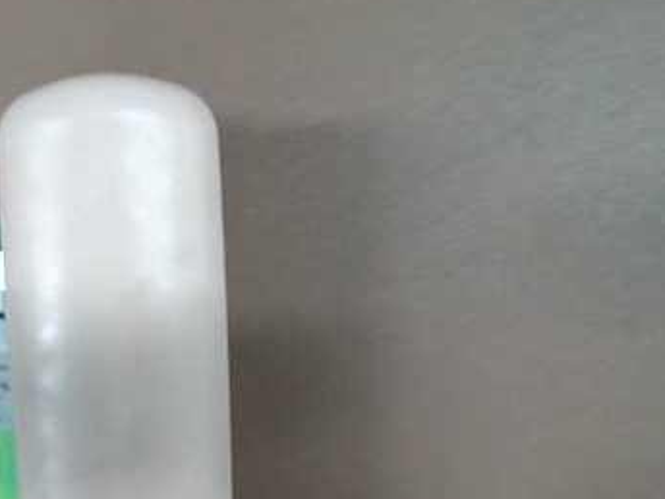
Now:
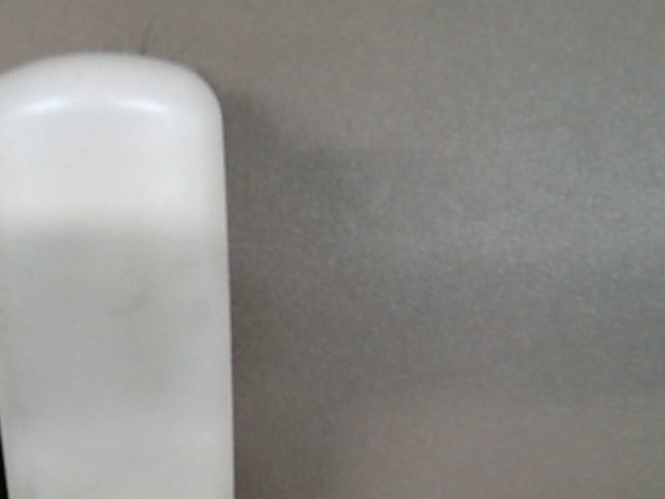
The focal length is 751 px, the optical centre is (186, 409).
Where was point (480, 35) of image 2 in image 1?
out of view
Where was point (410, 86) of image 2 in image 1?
out of view
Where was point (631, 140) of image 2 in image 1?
out of view
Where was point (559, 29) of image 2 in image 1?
out of view
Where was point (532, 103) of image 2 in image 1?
out of view
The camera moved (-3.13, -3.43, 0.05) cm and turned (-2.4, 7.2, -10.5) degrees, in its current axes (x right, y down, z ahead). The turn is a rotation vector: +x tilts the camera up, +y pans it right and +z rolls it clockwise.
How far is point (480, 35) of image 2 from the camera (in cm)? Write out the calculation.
Match in image 1: out of view, so can't triangulate
Estimated depth ≈ 15.6 cm
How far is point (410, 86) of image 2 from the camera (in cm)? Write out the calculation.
Match in image 1: out of view, so can't triangulate
Estimated depth ≈ 15.9 cm
